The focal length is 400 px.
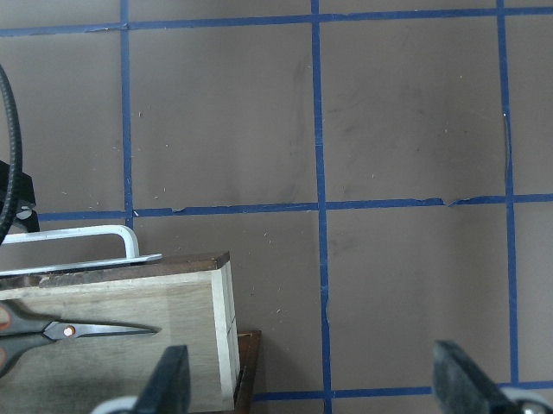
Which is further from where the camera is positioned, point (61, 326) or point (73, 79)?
point (73, 79)

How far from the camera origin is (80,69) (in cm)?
50.7

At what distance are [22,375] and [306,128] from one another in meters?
0.388

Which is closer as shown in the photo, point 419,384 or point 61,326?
point 61,326

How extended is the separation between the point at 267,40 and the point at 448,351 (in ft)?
1.506

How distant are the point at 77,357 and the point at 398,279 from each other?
1.198 feet

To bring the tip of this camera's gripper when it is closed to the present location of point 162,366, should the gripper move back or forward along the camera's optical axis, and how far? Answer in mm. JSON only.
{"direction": "back", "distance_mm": 32}

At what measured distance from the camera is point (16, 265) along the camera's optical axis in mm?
507

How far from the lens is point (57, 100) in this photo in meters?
0.507

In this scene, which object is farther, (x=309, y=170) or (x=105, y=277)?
(x=309, y=170)

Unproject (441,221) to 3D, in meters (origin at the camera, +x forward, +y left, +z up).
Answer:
(0.506, -0.206, -0.016)

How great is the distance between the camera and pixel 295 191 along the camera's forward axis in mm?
507

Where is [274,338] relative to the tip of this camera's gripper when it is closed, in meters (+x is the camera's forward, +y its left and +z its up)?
(0.346, 0.016, -0.107)

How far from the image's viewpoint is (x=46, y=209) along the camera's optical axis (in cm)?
50.7

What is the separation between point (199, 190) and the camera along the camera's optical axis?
50.7 cm

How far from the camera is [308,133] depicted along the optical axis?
506 mm

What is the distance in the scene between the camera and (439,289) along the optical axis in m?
0.506

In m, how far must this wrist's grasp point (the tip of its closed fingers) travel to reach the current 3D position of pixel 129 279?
0.216

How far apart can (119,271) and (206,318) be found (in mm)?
83

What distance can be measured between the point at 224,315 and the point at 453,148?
0.358m

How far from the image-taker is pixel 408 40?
1.659 feet

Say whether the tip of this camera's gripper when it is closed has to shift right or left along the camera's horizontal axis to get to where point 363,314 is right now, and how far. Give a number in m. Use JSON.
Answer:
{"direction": "right", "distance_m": 0.096}

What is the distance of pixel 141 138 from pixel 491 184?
446 millimetres

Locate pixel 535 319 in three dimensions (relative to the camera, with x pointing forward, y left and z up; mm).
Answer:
(506, -327, -141)

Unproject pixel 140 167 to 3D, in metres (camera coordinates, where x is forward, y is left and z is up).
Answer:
(0.507, 0.173, 0.052)
